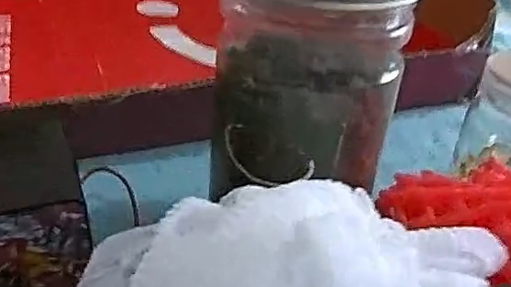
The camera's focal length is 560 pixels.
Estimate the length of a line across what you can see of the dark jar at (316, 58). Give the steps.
True span ≈ 5.4 cm
Endpoints: (218, 52), (402, 64)
Span in the image = √((402 - 218)² + (64 - 52)²) = 184 px
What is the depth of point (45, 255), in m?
0.149
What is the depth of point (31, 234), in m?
0.143
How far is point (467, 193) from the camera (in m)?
0.160
